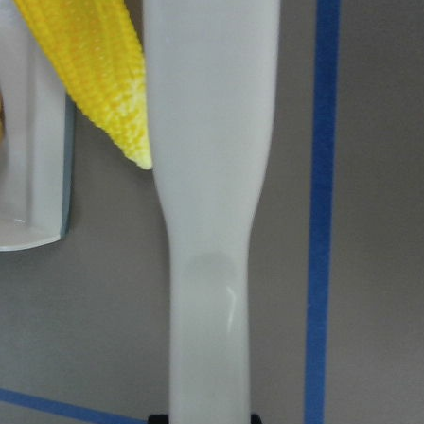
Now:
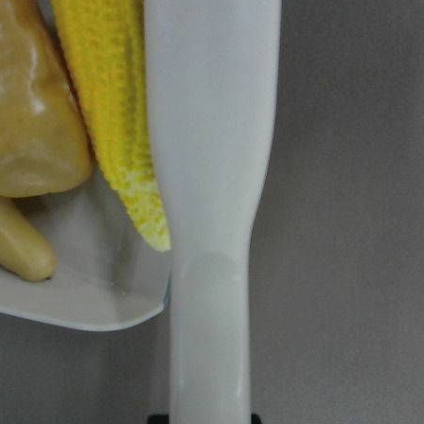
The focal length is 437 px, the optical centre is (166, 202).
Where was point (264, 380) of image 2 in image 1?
[162, 281]
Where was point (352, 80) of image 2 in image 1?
hidden
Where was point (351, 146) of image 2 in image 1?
hidden
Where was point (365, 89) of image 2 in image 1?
hidden
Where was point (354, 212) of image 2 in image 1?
hidden
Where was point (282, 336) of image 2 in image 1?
[165, 239]
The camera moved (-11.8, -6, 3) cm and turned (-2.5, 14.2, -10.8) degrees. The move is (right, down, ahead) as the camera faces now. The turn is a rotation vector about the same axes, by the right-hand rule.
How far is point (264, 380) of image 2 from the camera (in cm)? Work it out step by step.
Same point in image 1: (162, 281)
Lens distortion: small
Corrected for the turn = (162, 281) rotated by (2.5, -14.2, 10.8) degrees = (39, 251)
Parallax in x = 39 - 264 = -225 px
Pixels from centre = 39 - 166 = -127 px
Depth = (focal length * move right - pixels from centre * move ahead) / parallax = (437 * (-11.8) - (-127) * 3) / (-225) = (-5156.6 - (-381)) / (-225) = -4775.6 / (-225) = 21.2 cm
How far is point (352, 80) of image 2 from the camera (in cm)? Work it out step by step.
Same point in image 1: hidden, so can't triangulate
Estimated depth ≈ 18.2 cm
